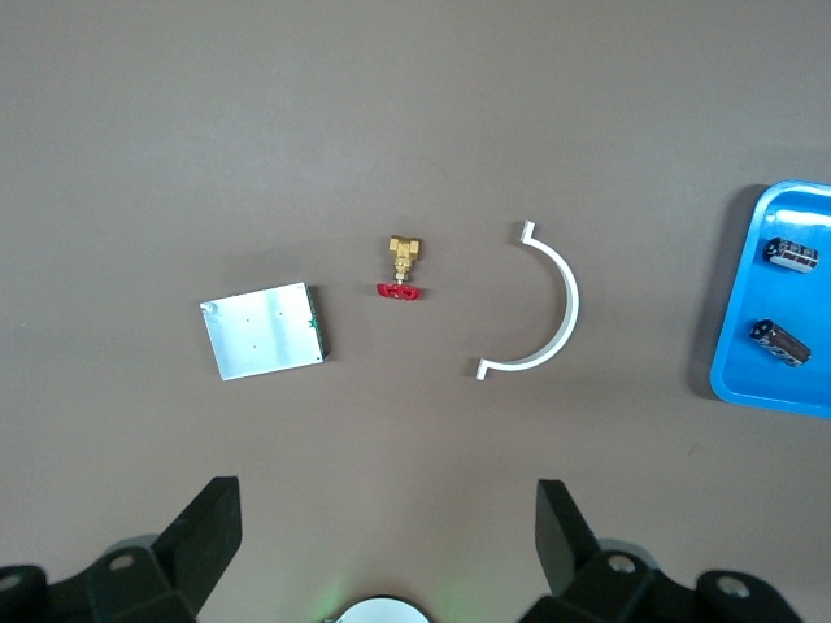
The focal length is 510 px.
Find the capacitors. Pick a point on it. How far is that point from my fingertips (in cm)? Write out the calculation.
Where the fingertips would meet: pixel (388, 507), depth ≈ 16.4 cm
Capacitors: pixel (779, 342), depth ≈ 58.7 cm
Forward = object depth − fingertip depth = 58.7 − 16.4 = 42.3 cm
Right of the fingertips ≈ 43.4 cm
Down from the fingertips ≈ -3.3 cm
Distance = √(forward² + right² + down²) = √(42.3² + 43.4² + (-3.3)²) = 60.7 cm
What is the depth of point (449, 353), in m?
0.636
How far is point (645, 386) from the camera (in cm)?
63.3
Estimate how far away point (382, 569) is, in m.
0.696
